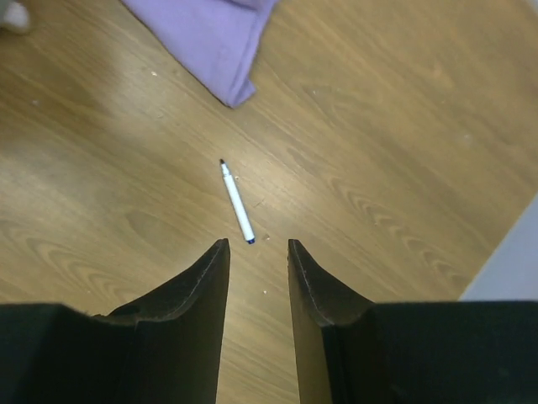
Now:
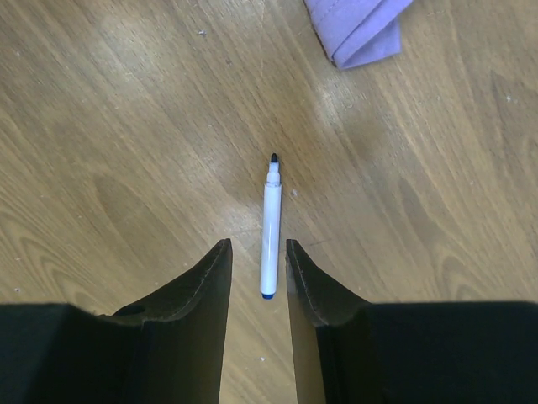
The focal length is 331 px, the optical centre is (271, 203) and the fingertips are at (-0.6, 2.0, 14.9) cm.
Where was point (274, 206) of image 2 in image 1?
[233, 187]
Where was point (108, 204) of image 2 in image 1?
[138, 228]
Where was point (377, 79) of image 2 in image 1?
[252, 106]
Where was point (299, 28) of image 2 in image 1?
[206, 97]
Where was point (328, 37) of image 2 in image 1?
[221, 95]
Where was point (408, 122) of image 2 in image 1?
[276, 119]
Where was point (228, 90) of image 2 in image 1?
[183, 138]
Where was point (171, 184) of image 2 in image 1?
[171, 200]
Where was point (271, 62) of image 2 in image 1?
[199, 117]
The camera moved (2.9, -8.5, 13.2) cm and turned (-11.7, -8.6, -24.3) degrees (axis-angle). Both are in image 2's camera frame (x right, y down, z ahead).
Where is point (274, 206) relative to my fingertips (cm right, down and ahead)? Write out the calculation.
Match in image 1: (233, 187)
Lens distortion: small
Corrected for the turn = (233, 187) rotated by (11.7, 8.6, 24.3) degrees = (306, 115)
Parallax in y = 115 − 206 = -91 px
Pixels from centre = 115 − 203 = -88 px
Depth = (focal length × move down − pixels from centre × move ahead) ÷ parallax = (331 × (-8.5) − (-88) × 13.2) ÷ (-91) = (-2813.5 − (-1161.6)) ÷ (-91) = -1651.9 ÷ (-91) = 18.2 cm
Right of the camera = (x − centre x) × depth ÷ focal length = (274 − 271) × 18.2 ÷ 331 = 0.2 cm
Down from the camera = (y − centre y) × depth ÷ focal length = (206 − 203) × 18.2 ÷ 331 = 0.2 cm
Offset = (right, down, depth) − fingertips = (0.2, 0.2, 18.2) − (-0.6, 2.0, 14.9) = (0.8, -1.8, 3.3) cm
Between the fingers? no
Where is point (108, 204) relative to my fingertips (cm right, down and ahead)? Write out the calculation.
Match in image 1: (138, 228)
Lens distortion: small
Corrected for the turn = (138, 228) rotated by (11.7, 8.6, 24.3) degrees = (205, 117)
Parallax in x = 205 − 108 = 97 px
Pixels from centre = 205 − 271 = -66 px
Depth = (focal length × move right − pixels from centre × move ahead) ÷ parallax = (331 × 2.9 − (-66) × 13.2) ÷ 97 = (959.9 − (-871.2)) ÷ 97 = 1831.1 ÷ 97 = 18.9 cm
Right of the camera = (x − centre x) × depth ÷ focal length = (108 − 271) × 18.9 ÷ 331 = -9.3 cm
Down from the camera = (y − centre y) × depth ÷ focal length = (204 − 203) × 18.9 ÷ 331 = 0.1 cm
Offset = (right, down, depth) − fingertips = (-9.3, 0.1, 18.9) − (-0.6, 2.0, 14.9) = (-8.7, -1.9, 4.0) cm
Between the fingers? no
